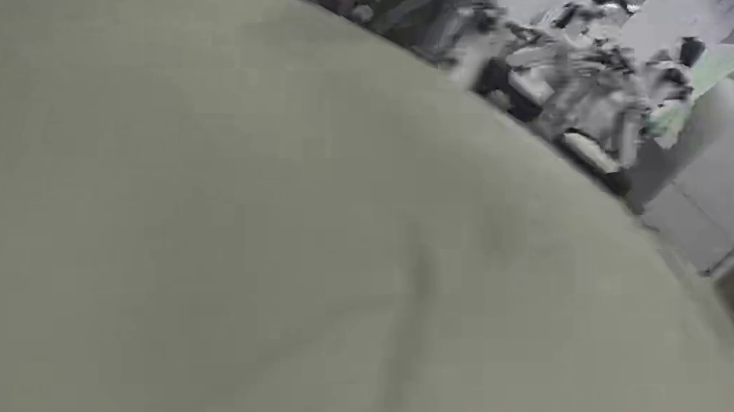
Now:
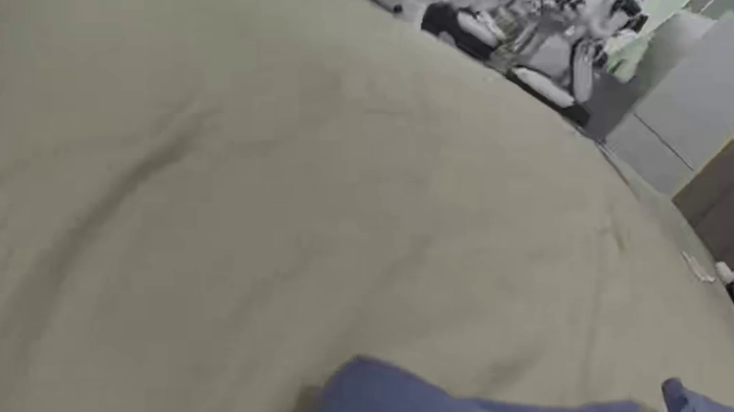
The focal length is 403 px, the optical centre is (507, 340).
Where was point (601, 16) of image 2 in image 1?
[648, 83]
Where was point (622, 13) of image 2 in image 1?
[671, 83]
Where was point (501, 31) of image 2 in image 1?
[549, 91]
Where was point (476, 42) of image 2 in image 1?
[525, 103]
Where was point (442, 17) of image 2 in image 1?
[497, 75]
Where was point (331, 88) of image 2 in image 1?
[498, 231]
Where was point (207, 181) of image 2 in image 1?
[474, 351]
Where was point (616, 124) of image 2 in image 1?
[655, 190]
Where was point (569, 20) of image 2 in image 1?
[617, 86]
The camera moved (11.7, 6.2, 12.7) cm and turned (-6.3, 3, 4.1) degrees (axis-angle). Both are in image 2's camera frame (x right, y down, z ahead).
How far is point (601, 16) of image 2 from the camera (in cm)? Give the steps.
Same point in image 1: (648, 83)
Lens distortion: too large to triangulate
Depth by eye: about 215.7 cm
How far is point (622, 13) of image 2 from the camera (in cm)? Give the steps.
Same point in image 1: (671, 83)
Lens distortion: too large to triangulate
Depth by eye: about 207.3 cm
